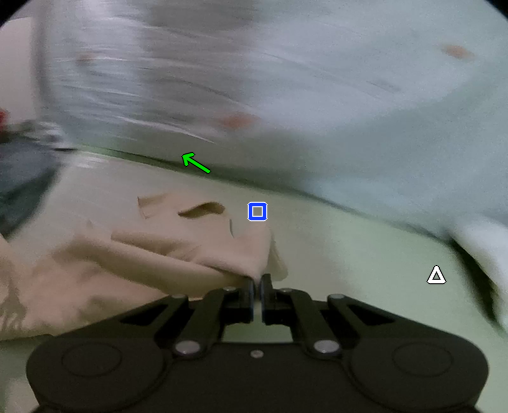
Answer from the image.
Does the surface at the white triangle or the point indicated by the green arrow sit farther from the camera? the point indicated by the green arrow
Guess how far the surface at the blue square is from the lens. 45.8 cm
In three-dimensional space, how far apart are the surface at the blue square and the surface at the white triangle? 40.4 cm
